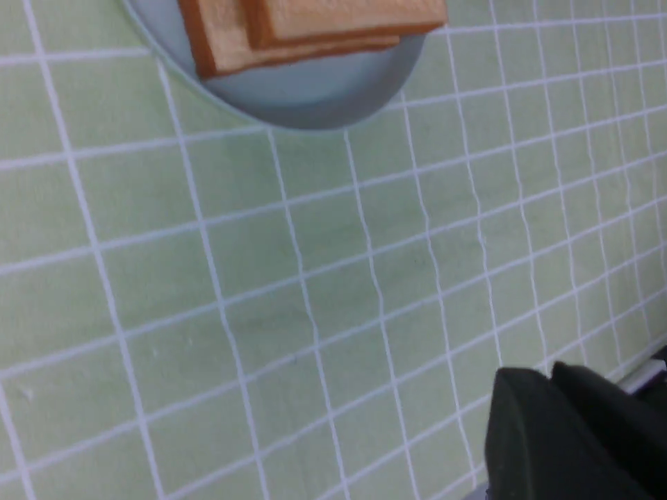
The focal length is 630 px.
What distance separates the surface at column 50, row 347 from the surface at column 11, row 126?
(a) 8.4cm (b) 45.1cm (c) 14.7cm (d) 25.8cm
(a)
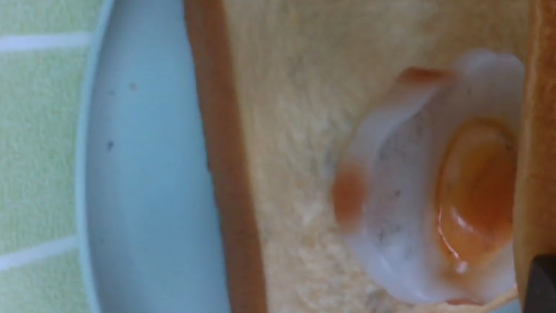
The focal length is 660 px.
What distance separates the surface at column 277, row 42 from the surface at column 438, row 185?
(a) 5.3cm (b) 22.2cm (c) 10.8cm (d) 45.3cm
(a)
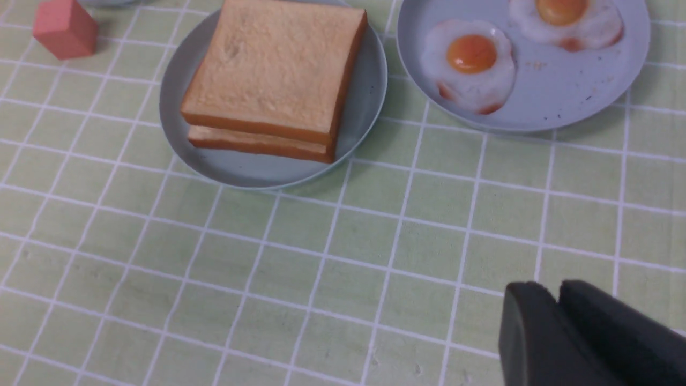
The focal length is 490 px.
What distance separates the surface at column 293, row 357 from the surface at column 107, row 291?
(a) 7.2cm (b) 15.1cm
(b)
